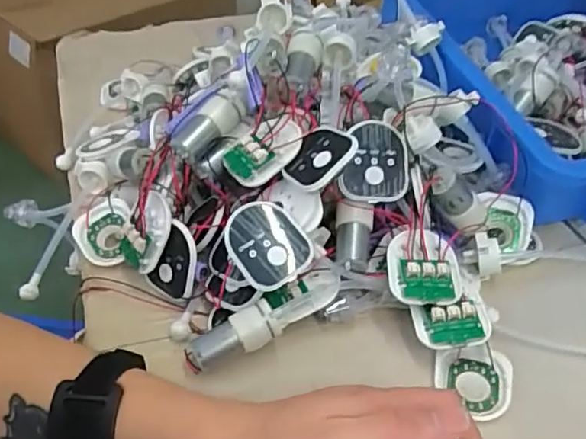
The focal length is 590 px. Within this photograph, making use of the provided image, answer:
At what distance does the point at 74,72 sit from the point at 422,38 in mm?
409

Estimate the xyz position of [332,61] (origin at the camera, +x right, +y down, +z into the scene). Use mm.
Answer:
(32, -132, 504)

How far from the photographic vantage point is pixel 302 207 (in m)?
0.412

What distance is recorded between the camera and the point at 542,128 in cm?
54.8

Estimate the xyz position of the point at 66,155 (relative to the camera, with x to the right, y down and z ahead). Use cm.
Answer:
(-21.4, -6.0, 55.5)

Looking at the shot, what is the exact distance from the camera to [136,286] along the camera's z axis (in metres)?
0.442

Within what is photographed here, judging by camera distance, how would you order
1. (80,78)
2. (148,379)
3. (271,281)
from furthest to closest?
1. (80,78)
2. (271,281)
3. (148,379)

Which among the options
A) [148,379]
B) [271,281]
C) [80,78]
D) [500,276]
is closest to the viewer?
[148,379]

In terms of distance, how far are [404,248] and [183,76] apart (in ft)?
1.122

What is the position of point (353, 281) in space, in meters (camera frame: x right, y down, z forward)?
(0.043, 0.044, 0.423)

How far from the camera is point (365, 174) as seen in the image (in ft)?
1.416

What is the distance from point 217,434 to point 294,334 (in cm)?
14.8

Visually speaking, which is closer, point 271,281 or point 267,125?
point 271,281

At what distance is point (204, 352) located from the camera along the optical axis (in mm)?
381

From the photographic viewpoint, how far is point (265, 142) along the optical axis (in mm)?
429

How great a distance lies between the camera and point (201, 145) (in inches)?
17.33

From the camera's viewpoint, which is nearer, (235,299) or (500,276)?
(235,299)

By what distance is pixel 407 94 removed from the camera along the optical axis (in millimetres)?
491

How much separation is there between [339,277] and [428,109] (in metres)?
0.156

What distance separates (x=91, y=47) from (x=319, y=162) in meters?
0.497

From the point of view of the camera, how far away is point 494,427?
374 mm

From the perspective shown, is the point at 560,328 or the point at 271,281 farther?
the point at 560,328

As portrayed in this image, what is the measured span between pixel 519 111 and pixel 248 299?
0.328 meters
